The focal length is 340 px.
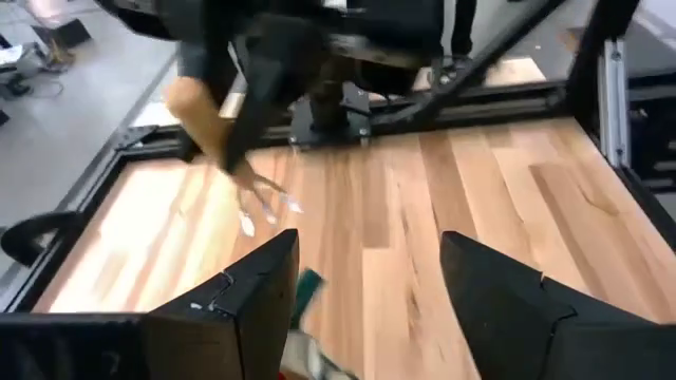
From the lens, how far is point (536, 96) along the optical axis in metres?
0.531

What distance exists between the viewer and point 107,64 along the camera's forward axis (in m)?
3.345

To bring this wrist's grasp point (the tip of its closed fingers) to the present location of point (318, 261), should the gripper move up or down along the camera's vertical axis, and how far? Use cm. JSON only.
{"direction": "down", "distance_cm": 6.2}

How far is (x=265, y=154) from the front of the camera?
0.558 metres

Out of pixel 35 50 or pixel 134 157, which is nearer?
pixel 134 157

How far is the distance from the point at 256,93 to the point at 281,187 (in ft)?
1.124

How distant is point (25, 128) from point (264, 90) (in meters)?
3.532

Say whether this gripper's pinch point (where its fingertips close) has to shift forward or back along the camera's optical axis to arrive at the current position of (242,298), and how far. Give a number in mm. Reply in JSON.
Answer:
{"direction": "back", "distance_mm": 45}

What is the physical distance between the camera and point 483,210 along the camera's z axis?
0.419 m

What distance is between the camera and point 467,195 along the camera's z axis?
43.8 cm

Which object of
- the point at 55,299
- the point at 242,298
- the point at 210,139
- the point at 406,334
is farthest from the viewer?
the point at 55,299

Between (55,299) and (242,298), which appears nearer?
(242,298)

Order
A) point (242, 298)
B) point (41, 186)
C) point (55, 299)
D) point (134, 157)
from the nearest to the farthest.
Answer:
1. point (242, 298)
2. point (55, 299)
3. point (134, 157)
4. point (41, 186)

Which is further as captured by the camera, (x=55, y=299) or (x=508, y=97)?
(x=508, y=97)

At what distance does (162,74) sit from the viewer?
298.9 cm

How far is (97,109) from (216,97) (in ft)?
10.552

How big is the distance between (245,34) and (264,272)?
0.142 metres

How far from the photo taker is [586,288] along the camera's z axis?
33.6 cm

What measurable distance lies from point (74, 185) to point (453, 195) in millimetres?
2386

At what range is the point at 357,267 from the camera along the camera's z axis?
392 mm

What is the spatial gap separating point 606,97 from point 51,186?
2687mm

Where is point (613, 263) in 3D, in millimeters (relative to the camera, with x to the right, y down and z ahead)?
(283, 73, 350)

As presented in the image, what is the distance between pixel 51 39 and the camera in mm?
3573

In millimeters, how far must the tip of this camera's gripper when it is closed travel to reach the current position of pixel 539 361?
56

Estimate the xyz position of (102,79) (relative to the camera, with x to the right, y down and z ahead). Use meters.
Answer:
(-2.184, -1.045, 3.117)

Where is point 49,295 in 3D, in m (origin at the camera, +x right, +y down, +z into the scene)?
(-0.367, 0.129, 0.426)

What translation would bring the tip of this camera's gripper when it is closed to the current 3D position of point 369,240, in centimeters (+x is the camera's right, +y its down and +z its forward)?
(2.5, 3.8, 30.5)
